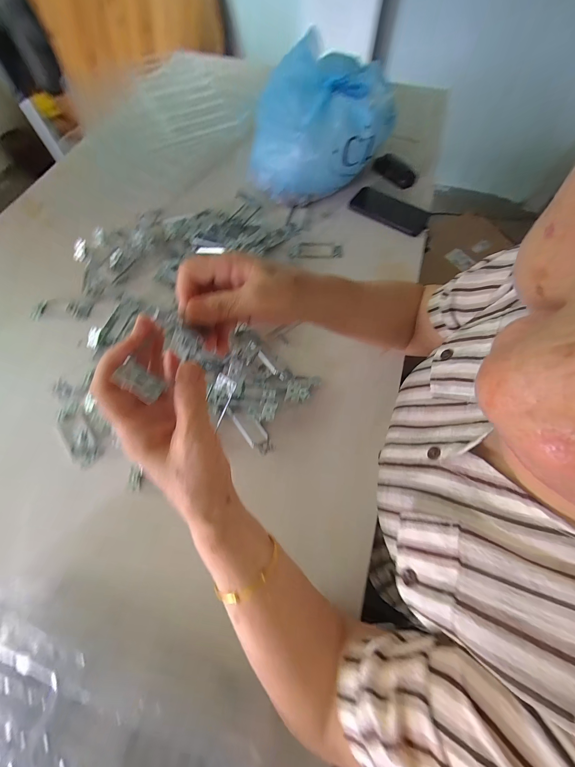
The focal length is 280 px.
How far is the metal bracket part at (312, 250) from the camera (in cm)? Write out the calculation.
Edges: (288, 250), (343, 250)
Actual size ~ 11.3 cm
Apparent size = 343 - 288 = 55 px
Depth = focal length * actual size / apparent size = 280 * 11.3 / 55 = 57.5 cm
